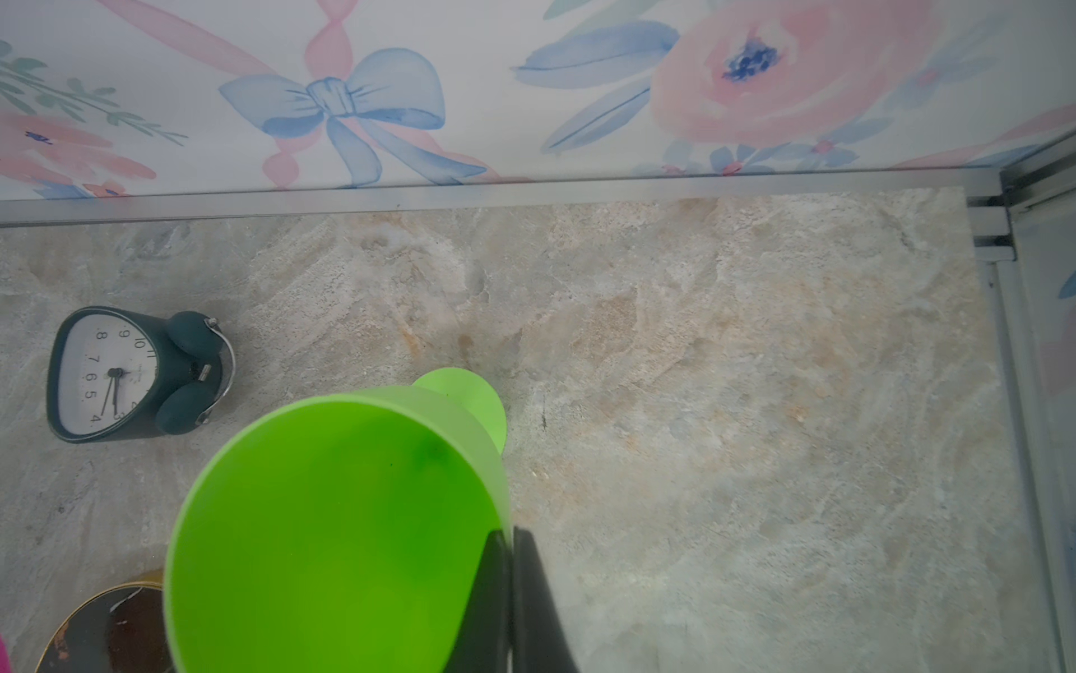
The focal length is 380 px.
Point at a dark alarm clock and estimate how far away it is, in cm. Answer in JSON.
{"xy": [136, 377], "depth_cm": 25.5}
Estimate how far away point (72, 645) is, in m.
0.261
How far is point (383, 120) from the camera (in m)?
0.260
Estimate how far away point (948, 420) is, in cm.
25.3
